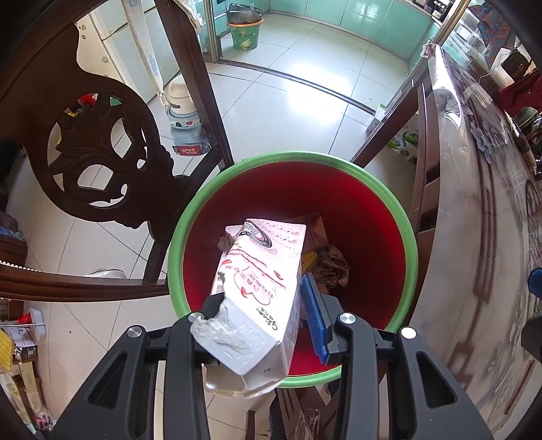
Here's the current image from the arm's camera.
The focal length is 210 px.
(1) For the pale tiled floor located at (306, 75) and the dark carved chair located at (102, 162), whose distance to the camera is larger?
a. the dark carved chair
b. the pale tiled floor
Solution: b. the pale tiled floor
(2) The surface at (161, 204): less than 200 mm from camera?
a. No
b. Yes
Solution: a. No
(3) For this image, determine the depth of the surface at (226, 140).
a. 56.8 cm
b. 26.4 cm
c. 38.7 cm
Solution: c. 38.7 cm
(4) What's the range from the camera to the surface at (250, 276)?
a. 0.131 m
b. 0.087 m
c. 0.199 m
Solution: b. 0.087 m
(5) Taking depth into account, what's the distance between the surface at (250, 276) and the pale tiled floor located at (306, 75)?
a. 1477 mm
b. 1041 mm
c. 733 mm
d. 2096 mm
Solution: a. 1477 mm
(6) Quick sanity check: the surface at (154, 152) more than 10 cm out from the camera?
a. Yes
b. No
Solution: a. Yes
